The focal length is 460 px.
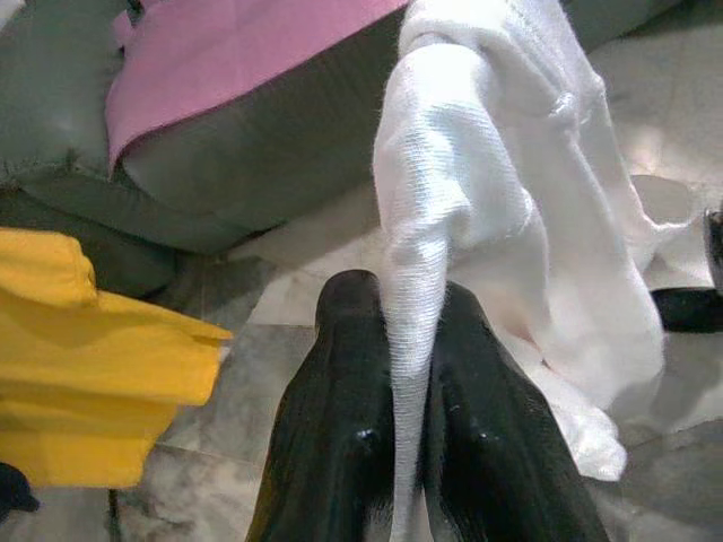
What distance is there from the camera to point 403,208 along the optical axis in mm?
68

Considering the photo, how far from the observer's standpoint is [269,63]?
2.277 feet

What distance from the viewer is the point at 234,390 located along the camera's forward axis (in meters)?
1.062

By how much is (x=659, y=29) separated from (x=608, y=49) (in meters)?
0.092

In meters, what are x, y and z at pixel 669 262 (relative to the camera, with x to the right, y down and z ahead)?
(0.492, -0.016, 0.725)

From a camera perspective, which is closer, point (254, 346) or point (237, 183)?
point (237, 183)

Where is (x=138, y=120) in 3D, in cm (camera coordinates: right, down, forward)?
(-37.7, -25.6, 76.0)

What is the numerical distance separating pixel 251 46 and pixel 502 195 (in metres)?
0.759

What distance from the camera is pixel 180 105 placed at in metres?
0.734

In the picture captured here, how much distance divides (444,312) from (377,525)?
0.102 feet

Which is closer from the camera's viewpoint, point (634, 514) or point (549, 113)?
point (549, 113)

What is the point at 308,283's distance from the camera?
105.5 cm

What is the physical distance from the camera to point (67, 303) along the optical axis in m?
0.666

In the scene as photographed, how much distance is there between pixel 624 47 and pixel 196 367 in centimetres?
107.3

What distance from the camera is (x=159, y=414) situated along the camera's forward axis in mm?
914

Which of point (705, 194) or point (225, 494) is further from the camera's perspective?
point (225, 494)

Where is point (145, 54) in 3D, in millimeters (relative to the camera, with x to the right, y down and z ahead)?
(-415, -415, 861)

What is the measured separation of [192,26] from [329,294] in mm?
937

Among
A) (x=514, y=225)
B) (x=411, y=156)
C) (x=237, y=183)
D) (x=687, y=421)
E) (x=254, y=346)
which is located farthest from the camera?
(x=254, y=346)

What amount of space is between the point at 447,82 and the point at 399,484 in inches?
2.52

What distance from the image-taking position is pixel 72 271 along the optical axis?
66.4 centimetres

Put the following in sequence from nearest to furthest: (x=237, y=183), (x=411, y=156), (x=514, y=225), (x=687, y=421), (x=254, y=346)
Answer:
(x=411, y=156), (x=514, y=225), (x=687, y=421), (x=237, y=183), (x=254, y=346)

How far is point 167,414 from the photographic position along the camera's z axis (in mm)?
933
